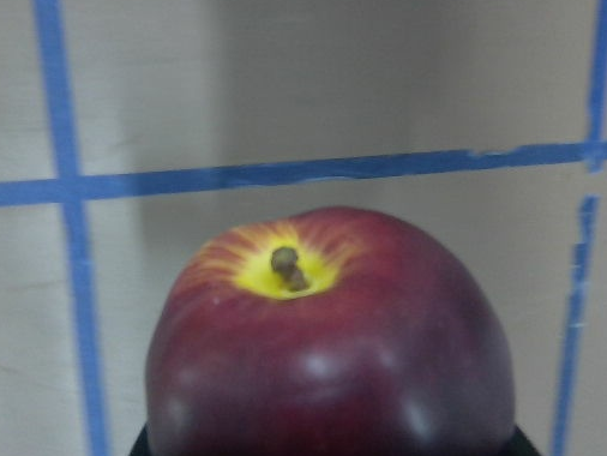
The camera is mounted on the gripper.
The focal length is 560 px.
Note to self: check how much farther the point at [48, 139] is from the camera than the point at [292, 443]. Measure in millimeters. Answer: 102 mm
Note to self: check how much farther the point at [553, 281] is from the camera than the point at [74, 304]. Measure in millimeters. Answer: 51 mm
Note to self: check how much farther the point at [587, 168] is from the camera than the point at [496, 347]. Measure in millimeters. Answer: 77 mm
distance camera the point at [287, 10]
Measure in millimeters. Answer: 224 mm
